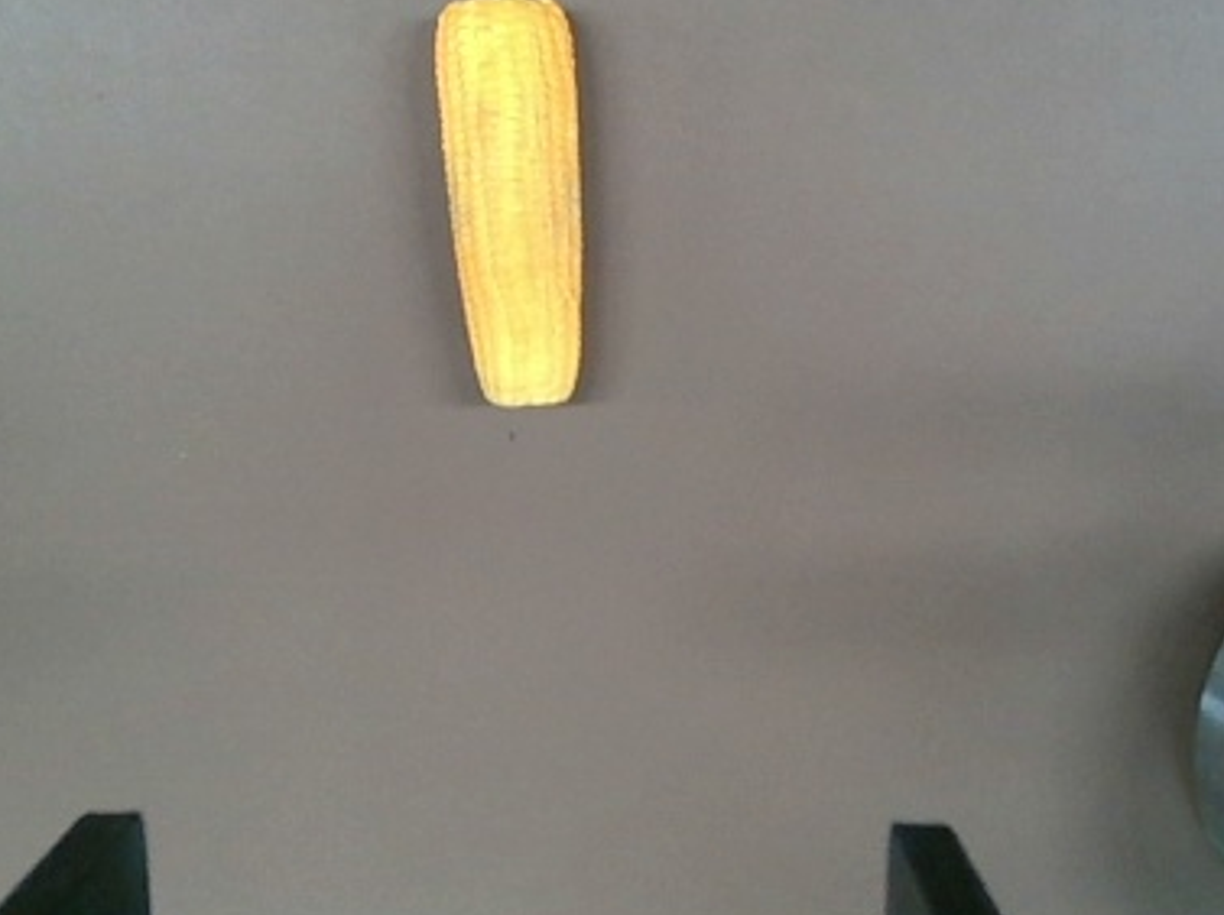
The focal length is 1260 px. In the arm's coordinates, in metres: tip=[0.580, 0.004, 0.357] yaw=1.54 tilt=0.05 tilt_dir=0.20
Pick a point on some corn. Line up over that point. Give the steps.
Corn: at (508, 47)
Where the gripper would land: (565, 403)
Offset right in the picture ~ -0.017 m
Offset up in the picture ~ 0.134 m
Picture right, in the arm's axes = (cos(yaw), sin(yaw)) = (cos(1.54), sin(1.54)) = (0.031, 1.000)
Picture up, in the arm's axes = (-sin(yaw), cos(yaw)) = (-1.000, 0.031)
Move = offset right * picture right + offset up * picture up = -0.017 * (0.031, 1.000) + 0.134 * (-1.000, 0.031) = (-0.135, -0.013) m
New position = tip + move = (0.580, 0.004) + (-0.135, -0.013) = (0.445, -0.009) m
Distance to move = sqrt((-0.135)**2 + (-0.013)**2) = 0.136 m
Already lined up (within 0.02 m)? 0.136 >= 0.02, so no
